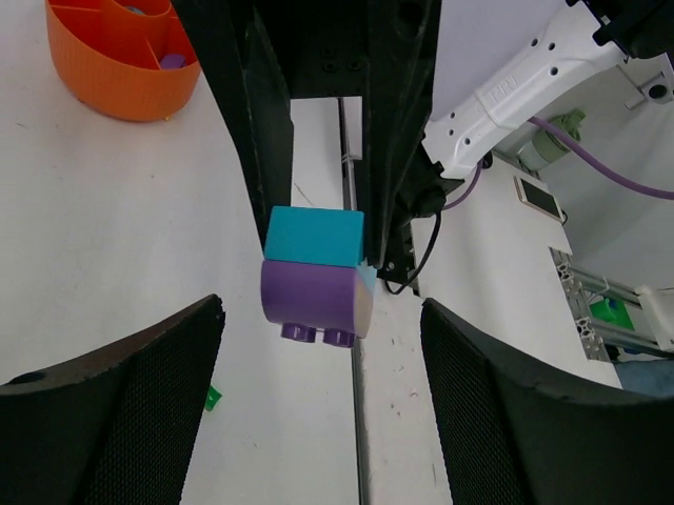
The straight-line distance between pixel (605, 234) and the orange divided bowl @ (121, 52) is 133.7 cm.
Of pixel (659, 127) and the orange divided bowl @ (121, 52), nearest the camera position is the orange divided bowl @ (121, 52).
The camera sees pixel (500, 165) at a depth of 92.9 cm.
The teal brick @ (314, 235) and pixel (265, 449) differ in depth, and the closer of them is the teal brick @ (314, 235).
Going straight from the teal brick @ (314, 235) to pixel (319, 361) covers 33.9 cm.
